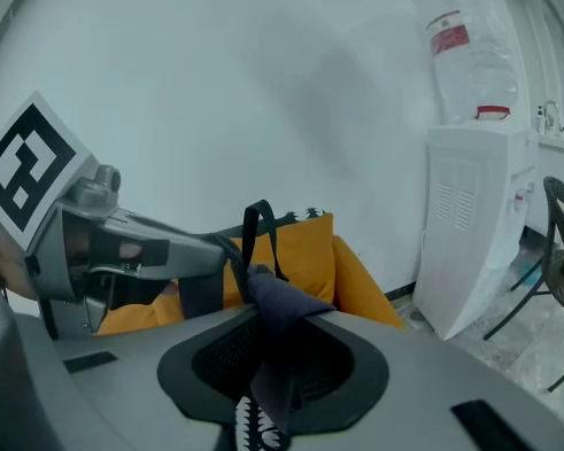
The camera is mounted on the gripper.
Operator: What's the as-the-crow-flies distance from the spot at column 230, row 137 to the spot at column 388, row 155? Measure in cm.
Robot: They're about 51.1 cm apart.
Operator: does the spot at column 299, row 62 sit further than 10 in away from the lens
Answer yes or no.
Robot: yes
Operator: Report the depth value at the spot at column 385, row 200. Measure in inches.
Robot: Estimated at 22.2 in.
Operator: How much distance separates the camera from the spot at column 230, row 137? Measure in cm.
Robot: Its depth is about 46.6 cm.
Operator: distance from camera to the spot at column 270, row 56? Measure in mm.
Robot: 370 mm or so.
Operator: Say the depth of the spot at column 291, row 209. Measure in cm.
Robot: Roughly 57.1 cm from the viewpoint.
